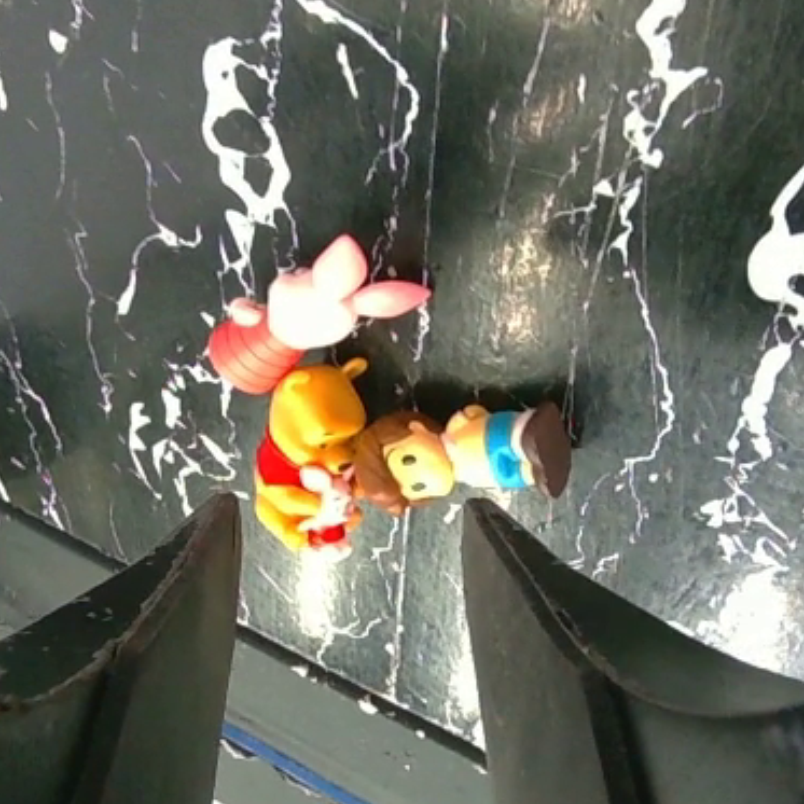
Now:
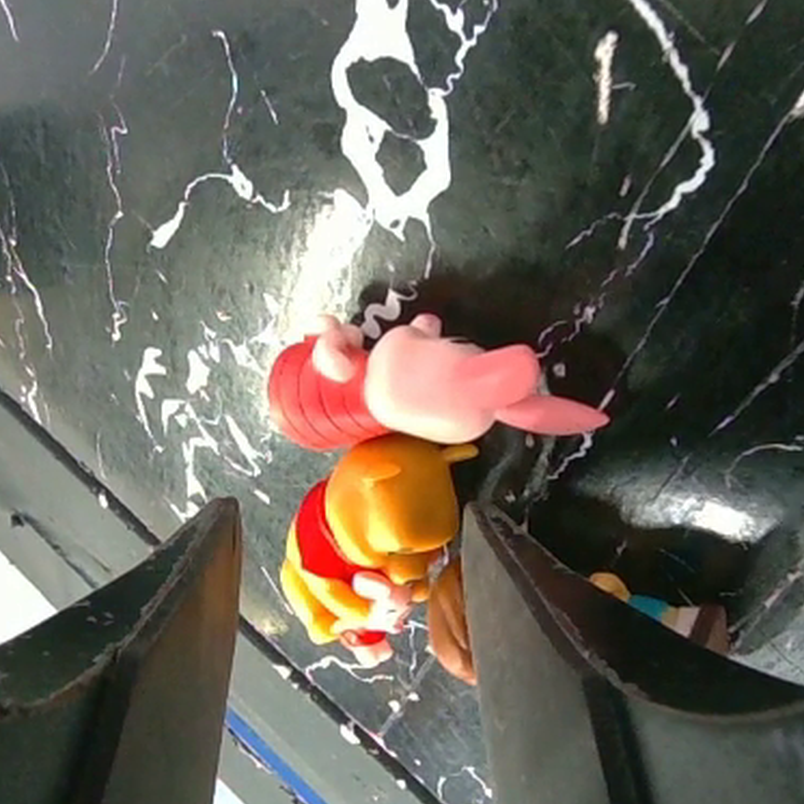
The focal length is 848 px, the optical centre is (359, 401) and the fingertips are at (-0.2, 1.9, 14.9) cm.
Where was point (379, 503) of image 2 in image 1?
[302, 405]
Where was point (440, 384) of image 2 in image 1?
[313, 295]
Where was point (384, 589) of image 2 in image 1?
[325, 478]
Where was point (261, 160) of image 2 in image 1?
[176, 213]
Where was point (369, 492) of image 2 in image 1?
[292, 396]
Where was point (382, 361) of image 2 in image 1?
[275, 299]
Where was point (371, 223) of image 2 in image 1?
[254, 224]
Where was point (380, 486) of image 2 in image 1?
[297, 388]
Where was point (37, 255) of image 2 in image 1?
[38, 366]
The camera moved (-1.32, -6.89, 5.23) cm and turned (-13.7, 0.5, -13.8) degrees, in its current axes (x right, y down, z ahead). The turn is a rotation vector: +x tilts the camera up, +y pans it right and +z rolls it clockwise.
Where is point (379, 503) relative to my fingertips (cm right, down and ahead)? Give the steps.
In image 1: (302, 405)
Lens distortion: small
With the camera's turn undone = (302, 405) rotated by (13.7, -0.5, 13.8) degrees = (318, 185)
Disparity in y = 185 - 503 = -318 px
Pixels from centre = 185 - 401 = -216 px
Depth = (focal length * move down - pixels from centre * move ahead) / disparity = (848 * (-6.89) - (-216) * 5.23) / (-318) = (-5842.72 - (-1129.68)) / (-318) = -4713.04 / (-318) = 14.8 cm
Right of the camera = (x - centre x) * depth / focal length = (379 - 359) * 14.8 / 848 = 0.3 cm
Down from the camera = (y - centre y) * depth / focal length = (503 - 401) * 14.8 / 848 = 1.8 cm
Offset = (right, down, depth) - fingertips = (0.3, 1.8, 14.8) - (-0.2, 1.9, 14.9) = (0.5, -0.1, -0.1) cm
Between the fingers? yes
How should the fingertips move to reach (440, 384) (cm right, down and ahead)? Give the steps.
In image 1: (313, 295)
Lens distortion: small
With the camera's turn undone = (313, 295) rotated by (13.7, -0.5, 13.8) degrees = (356, 71)
Disparity in y = 71 - 384 = -313 px
Pixels from centre = 71 - 401 = -330 px
Depth = (focal length * move down - pixels from centre * move ahead) / disparity = (848 * (-6.89) - (-330) * 5.23) / (-313) = (-5842.72 - (-1725.9)) / (-313) = -4116.82 / (-313) = 13.2 cm
Right of the camera = (x - centre x) * depth / focal length = (440 - 359) * 13.2 / 848 = 1.3 cm
Down from the camera = (y - centre y) * depth / focal length = (384 - 401) * 13.2 / 848 = -0.3 cm
Offset = (right, down, depth) - fingertips = (1.3, -0.3, 13.2) - (-0.2, 1.9, 14.9) = (1.5, -2.2, -1.7) cm
Between the fingers? no
